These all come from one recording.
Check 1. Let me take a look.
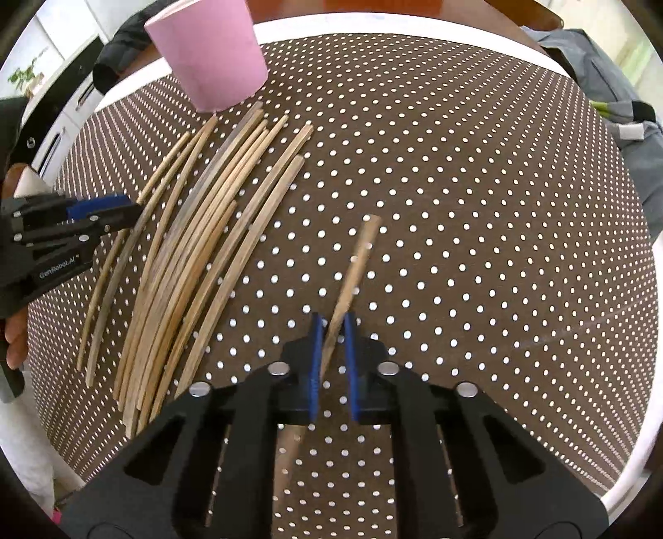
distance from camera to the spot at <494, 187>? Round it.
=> 12cm
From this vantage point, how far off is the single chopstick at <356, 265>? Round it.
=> 12cm
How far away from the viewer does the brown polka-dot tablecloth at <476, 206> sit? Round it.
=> 12cm
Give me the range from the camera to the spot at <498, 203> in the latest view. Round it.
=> 12cm
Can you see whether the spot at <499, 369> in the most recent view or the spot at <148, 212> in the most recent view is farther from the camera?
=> the spot at <148, 212> in the most recent view
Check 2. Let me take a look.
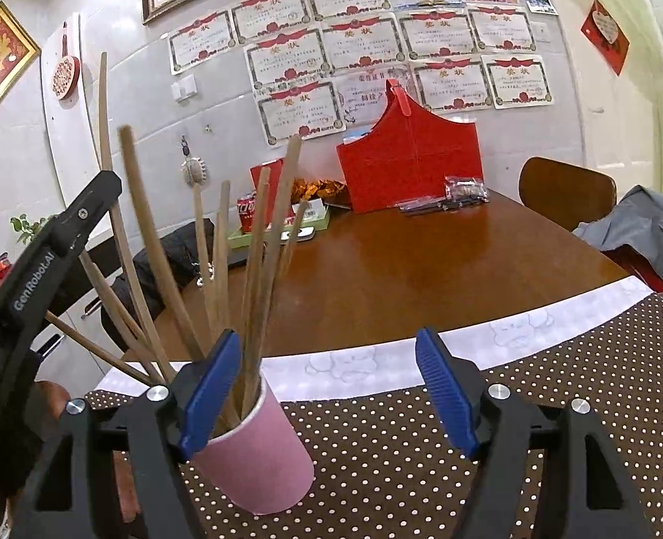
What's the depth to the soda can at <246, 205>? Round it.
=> 89cm
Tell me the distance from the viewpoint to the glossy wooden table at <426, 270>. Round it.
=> 47cm
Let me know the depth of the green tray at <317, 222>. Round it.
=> 80cm
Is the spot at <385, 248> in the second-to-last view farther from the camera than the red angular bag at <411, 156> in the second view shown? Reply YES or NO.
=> NO
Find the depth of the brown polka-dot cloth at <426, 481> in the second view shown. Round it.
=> 18cm
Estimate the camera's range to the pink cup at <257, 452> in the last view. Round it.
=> 15cm
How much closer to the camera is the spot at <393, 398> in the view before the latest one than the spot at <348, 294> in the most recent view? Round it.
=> 40cm
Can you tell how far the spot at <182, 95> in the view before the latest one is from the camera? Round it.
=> 18cm
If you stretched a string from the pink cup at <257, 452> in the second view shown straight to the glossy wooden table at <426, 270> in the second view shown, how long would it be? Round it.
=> 39cm
